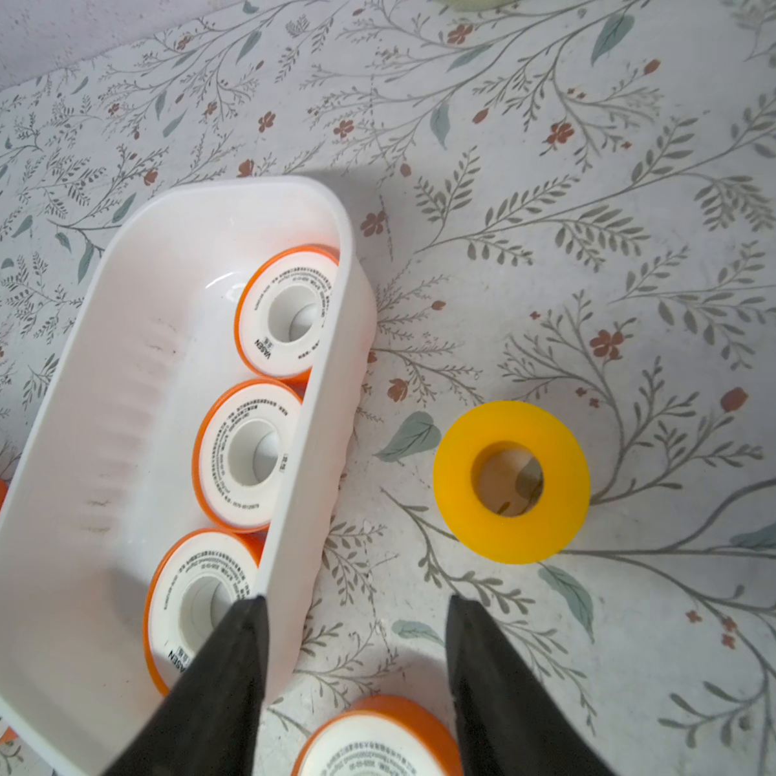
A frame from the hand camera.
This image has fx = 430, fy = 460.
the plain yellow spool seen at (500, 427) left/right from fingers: 2.3 in right.
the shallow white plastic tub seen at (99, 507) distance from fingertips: 8.8 in.
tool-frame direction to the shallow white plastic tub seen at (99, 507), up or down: Down.
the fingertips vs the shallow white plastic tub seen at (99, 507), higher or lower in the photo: Lower.
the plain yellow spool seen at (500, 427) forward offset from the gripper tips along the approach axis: 3.5 in.
